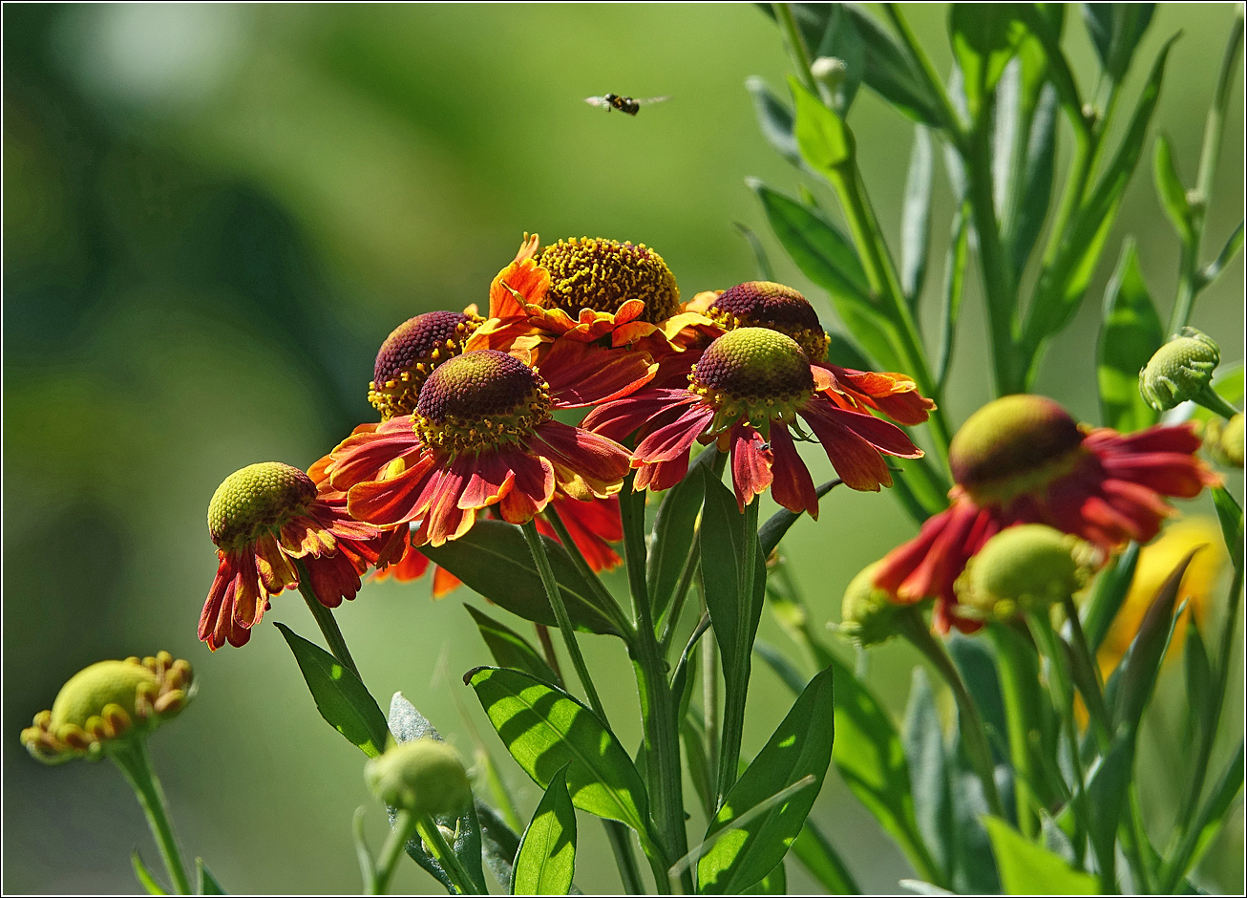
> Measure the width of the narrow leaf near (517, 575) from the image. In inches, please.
0.4
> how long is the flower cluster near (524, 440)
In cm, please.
9.3
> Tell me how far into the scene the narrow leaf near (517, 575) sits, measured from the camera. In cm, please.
21.1
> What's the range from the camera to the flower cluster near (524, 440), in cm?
19.9
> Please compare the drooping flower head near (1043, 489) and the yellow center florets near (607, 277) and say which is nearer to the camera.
drooping flower head
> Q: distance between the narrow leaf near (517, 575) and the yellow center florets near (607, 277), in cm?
4.4
